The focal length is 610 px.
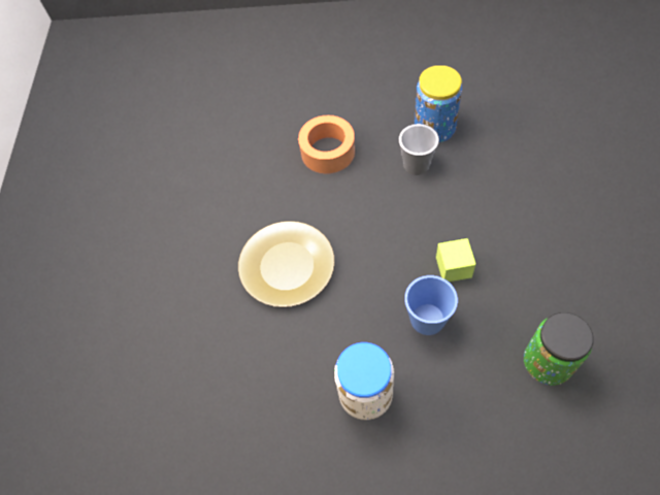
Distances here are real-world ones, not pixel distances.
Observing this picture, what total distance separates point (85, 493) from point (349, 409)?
0.433 meters

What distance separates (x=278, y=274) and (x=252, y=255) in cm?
6.4

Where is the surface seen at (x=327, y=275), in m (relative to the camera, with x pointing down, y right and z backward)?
(0.051, -0.005, -1.102)

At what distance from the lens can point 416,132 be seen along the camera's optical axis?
1189 mm

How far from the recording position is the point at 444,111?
1166mm

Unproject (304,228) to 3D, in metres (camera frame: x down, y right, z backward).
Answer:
(-0.036, -0.048, -1.156)

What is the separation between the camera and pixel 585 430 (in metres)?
0.953

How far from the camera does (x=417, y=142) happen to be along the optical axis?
1.210 metres

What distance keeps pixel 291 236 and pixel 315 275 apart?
0.315 feet

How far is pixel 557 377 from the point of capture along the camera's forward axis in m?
0.953

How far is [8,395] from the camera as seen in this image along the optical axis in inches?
41.42

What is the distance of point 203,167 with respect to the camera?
49.74 inches

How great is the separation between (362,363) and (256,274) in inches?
12.31

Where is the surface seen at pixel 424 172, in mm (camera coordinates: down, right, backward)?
(-149, 188, -1214)

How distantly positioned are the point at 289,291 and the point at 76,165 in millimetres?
554

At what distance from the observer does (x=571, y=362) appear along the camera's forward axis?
2.954 ft

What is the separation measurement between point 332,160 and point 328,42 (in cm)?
37.5

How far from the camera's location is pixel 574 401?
3.203ft
